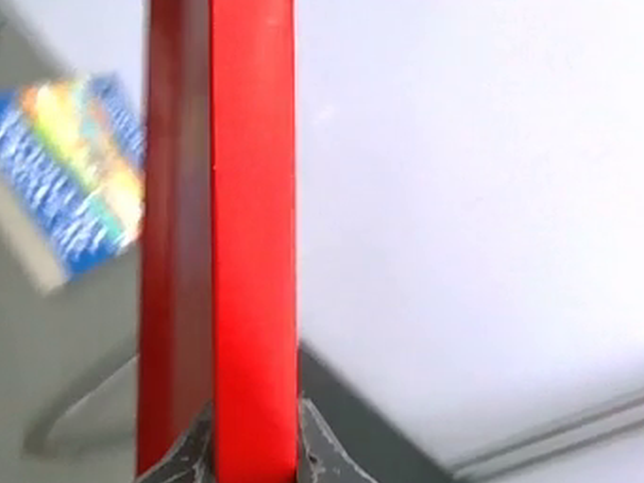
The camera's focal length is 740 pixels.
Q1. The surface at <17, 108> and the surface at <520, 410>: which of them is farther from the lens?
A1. the surface at <520, 410>

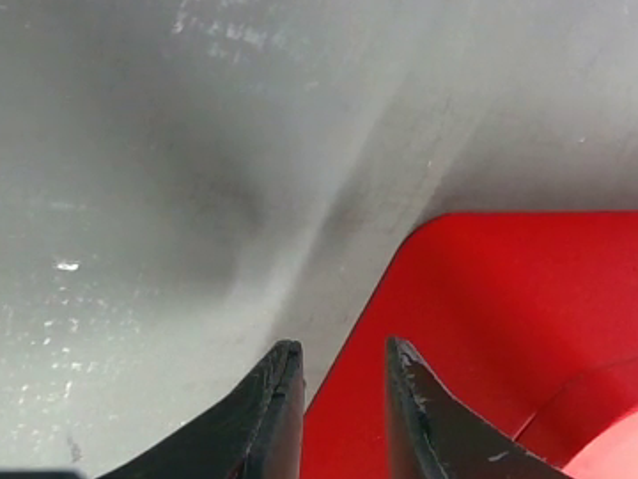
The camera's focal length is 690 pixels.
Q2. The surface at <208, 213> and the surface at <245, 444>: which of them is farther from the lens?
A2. the surface at <208, 213>

